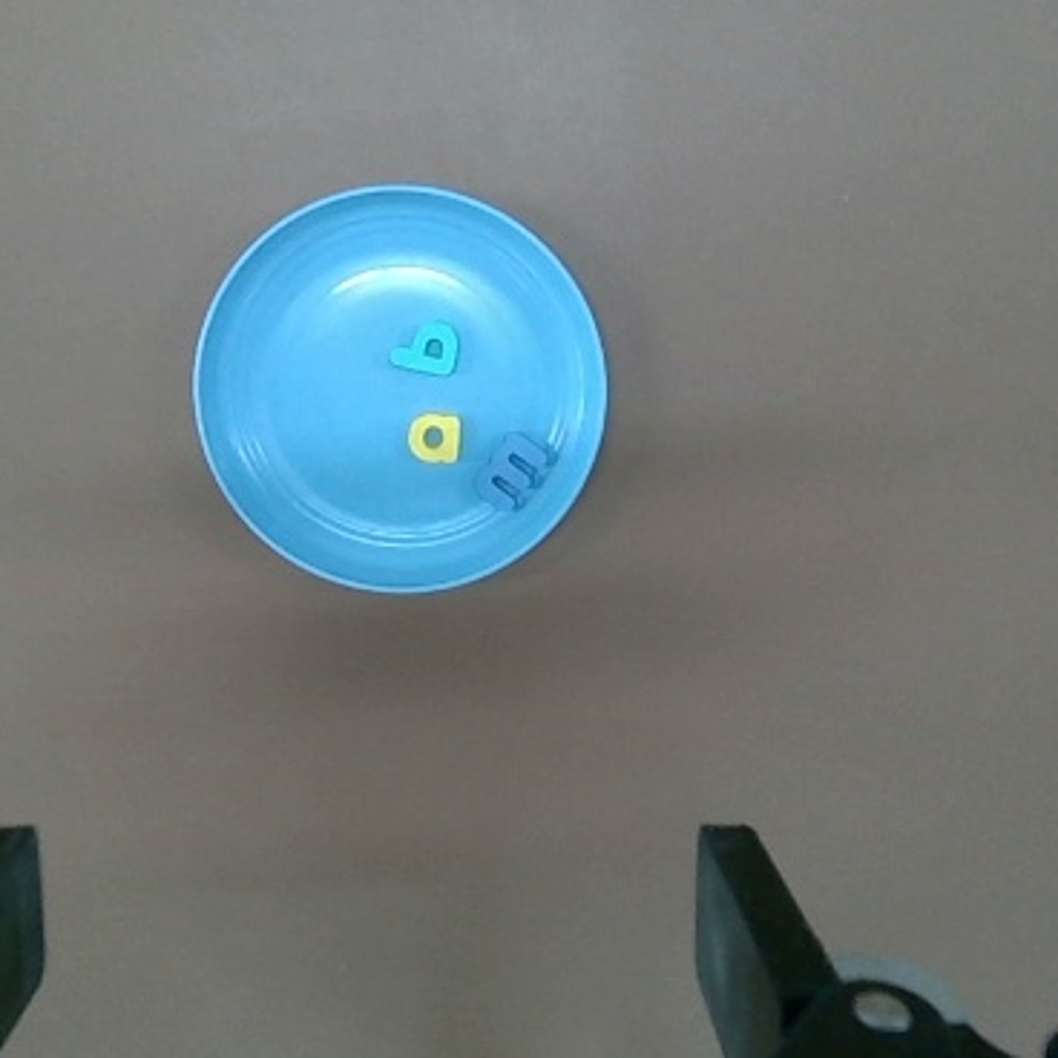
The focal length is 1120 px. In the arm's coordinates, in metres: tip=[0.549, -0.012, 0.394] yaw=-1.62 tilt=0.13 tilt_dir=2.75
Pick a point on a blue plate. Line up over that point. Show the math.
Blue plate: at (398, 386)
Spot straight below the gripper: (456, 389)
Error right in the image ≈ -0.028 m
Error up in the image ≈ 0.003 m
Image right, in the arm's axes = (cos(yaw), sin(yaw)) = (cos(-1.62), sin(-1.62)) = (-0.049, -0.999)
Image up, in the arm's axes = (-sin(yaw), cos(yaw)) = (0.999, -0.049)
Move = error right × image right + error up × image up = -0.028 × (-0.049, -0.999) + 0.003 × (0.999, -0.049) = (0.004, 0.028) m
Target = tip + move = (0.549, -0.012) + (0.004, 0.028) = (0.553, 0.016) m
Length of the move = √(0.004² + 0.028²) = 0.028 m
Lined up to begin with (within 0.02 m)? 0.028 ≥ 0.02, so no
